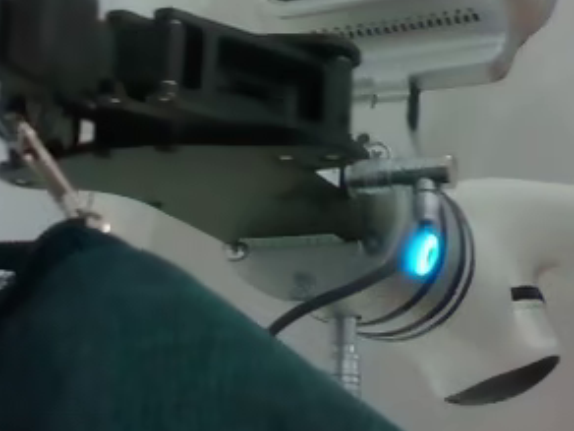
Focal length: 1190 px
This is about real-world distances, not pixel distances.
Query: How long would a straight line from the spot at pixel x=504, y=154 to the spot at pixel x=569, y=148 be?
Result: 0.07 m
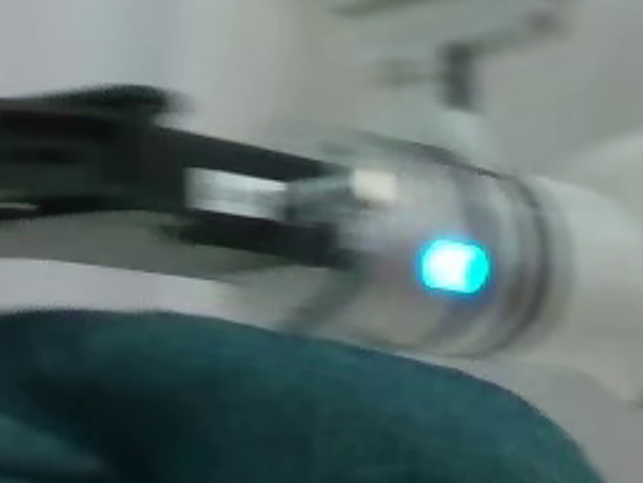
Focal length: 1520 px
Query: How long would a straight line from the spot at pixel x=21, y=284 to the spot at pixel x=273, y=48 be?
Result: 0.53 m
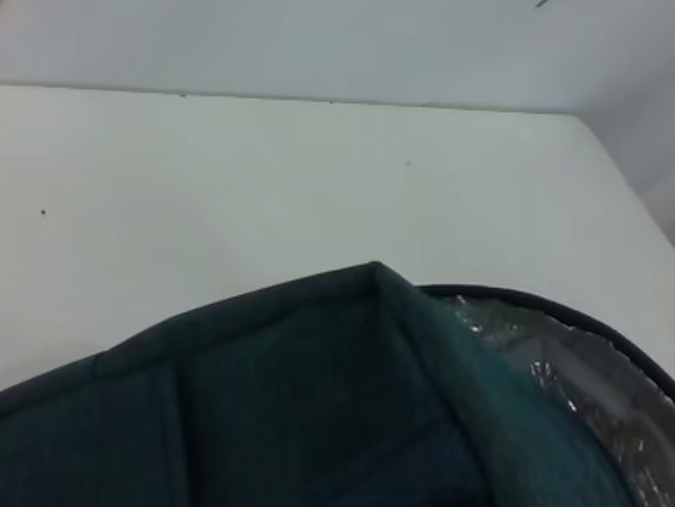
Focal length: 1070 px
Query: How long would a straight line from the spot at pixel x=596, y=162 to the spot at pixel x=404, y=32 be?
Result: 0.35 m
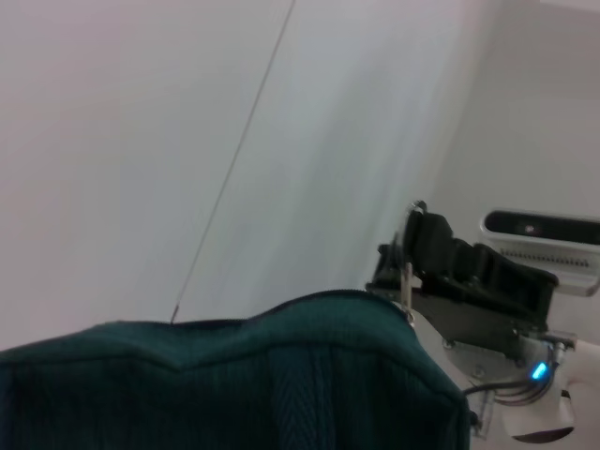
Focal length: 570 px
Query: How long would a straight line from the spot at pixel x=107, y=133 to the spot at pixel x=219, y=249 be?
Result: 0.25 m
